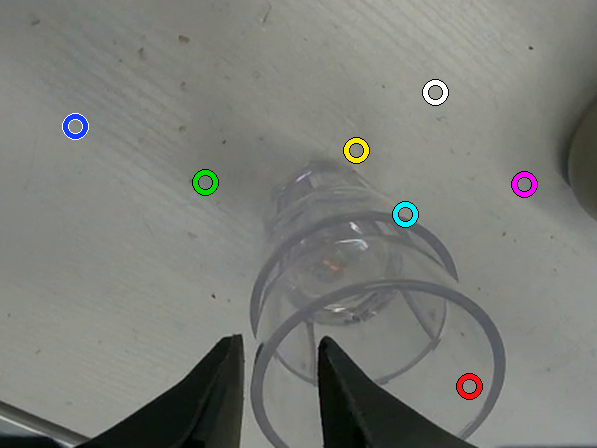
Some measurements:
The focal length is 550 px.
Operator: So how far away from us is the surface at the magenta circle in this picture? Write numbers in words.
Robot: two hundred thirty-three millimetres
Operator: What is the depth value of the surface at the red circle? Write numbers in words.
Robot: two hundred eighty-one millimetres
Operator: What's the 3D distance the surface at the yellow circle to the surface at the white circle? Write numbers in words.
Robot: thirty-six millimetres
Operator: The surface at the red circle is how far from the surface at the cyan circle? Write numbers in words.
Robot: one hundred nine millimetres
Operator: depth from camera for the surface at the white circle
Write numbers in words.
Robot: two hundred eleven millimetres
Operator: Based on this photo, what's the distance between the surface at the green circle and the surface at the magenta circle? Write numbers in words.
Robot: one hundred thirty-two millimetres
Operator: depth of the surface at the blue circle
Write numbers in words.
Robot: one hundred ninety-eight millimetres
